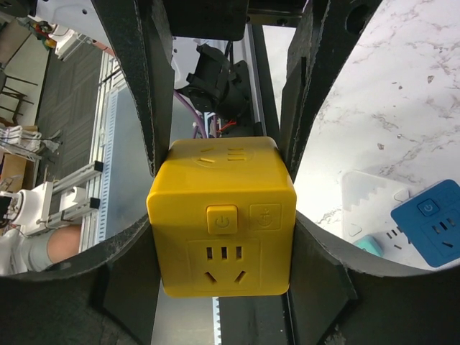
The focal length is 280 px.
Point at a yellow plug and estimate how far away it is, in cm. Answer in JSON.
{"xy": [221, 199], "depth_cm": 10.7}
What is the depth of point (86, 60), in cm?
342.6
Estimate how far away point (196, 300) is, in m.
0.488
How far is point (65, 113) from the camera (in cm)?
336.5
